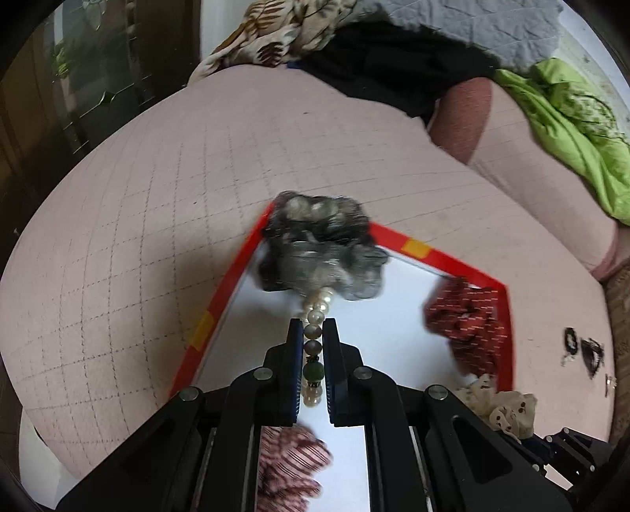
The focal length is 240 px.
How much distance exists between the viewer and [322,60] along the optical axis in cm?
42.6

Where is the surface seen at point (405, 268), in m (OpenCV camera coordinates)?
(0.088, 0.005, 0.219)

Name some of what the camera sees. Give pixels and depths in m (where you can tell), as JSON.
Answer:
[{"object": "pearl bead bracelet", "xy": [314, 315]}, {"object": "fluffy grey-black scrunchie", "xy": [321, 244], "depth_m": 0.159}]

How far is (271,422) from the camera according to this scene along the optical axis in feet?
0.208

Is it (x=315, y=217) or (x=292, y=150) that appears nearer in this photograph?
(x=315, y=217)

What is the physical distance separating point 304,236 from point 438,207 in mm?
228

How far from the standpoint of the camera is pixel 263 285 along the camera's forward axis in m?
0.176

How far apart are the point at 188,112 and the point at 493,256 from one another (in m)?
0.539

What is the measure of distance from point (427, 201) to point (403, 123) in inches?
9.14

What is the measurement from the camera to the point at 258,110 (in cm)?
33.7

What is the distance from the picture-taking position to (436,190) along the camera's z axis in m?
0.317

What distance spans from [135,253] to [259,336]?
0.470 feet

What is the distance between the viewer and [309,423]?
5.38 inches

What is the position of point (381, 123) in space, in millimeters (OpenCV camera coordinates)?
(124, -254, 377)

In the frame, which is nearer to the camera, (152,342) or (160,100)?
(152,342)

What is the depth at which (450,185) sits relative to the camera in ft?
1.110

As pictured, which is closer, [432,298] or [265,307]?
[265,307]

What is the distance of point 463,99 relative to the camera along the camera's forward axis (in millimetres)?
354
